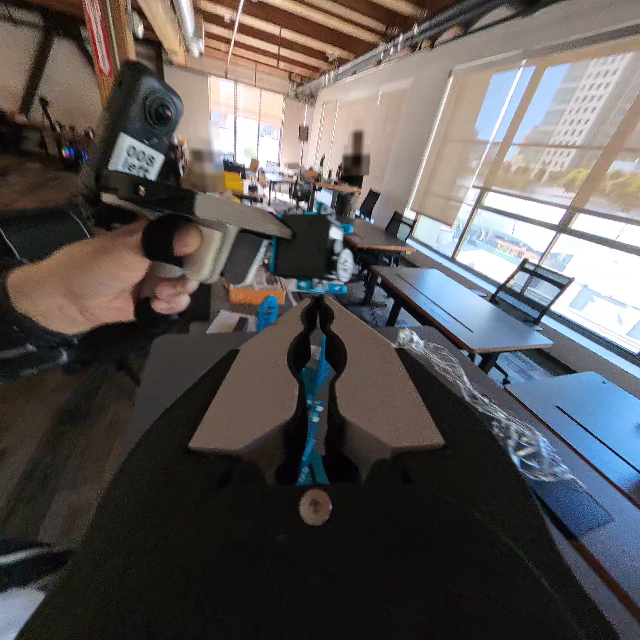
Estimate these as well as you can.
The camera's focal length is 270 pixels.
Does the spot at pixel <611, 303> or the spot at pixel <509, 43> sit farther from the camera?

the spot at pixel <509, 43>

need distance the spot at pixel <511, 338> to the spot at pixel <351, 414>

2.04 meters

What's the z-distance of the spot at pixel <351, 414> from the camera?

0.07 meters

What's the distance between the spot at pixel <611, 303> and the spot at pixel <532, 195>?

1.50 meters

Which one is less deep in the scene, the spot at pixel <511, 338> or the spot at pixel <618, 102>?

the spot at pixel <511, 338>

